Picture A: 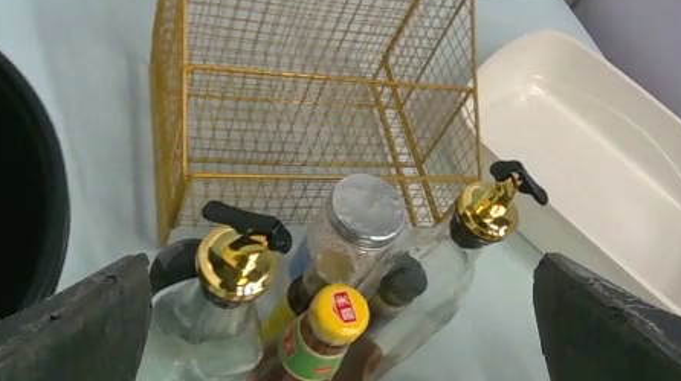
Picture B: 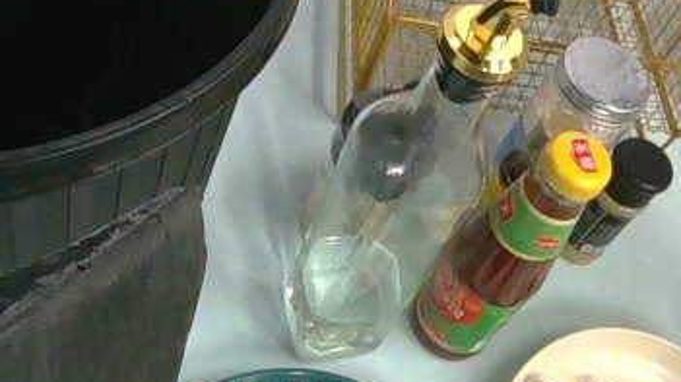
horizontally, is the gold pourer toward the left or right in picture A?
right
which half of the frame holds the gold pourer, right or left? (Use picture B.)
right
